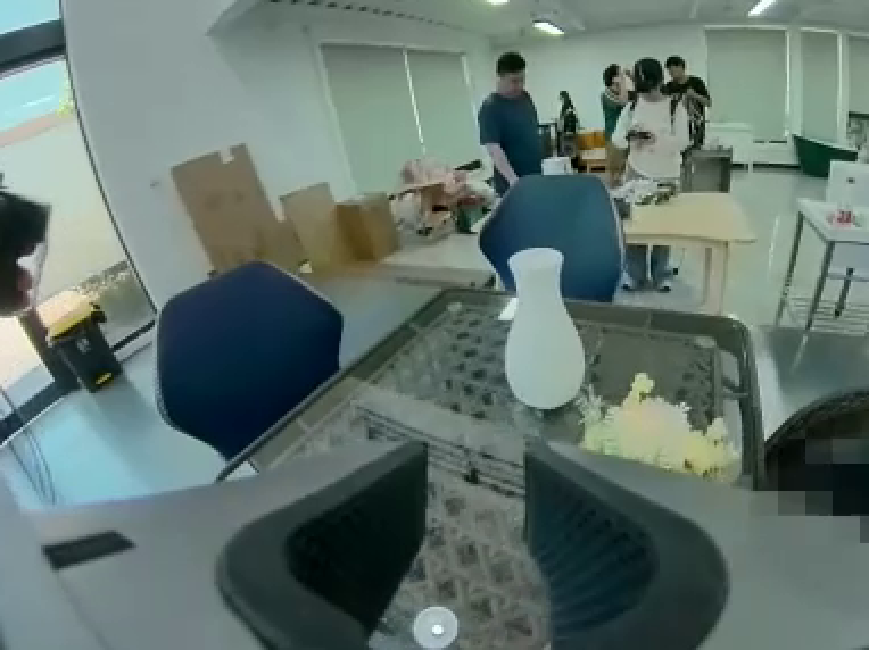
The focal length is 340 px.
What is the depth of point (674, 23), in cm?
438.0
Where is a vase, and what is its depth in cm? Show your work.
Pixel: (538, 332)
Opposite edges: (510, 329), (576, 329)
Apparent size = 576 − 510 = 66 px
Physical size ≈ 7.9 cm
Distance = focal length × physical size ÷ apparent size = 340 × 7.9 ÷ 66 = 40.7 cm
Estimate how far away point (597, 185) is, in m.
0.897
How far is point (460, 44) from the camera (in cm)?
529.3
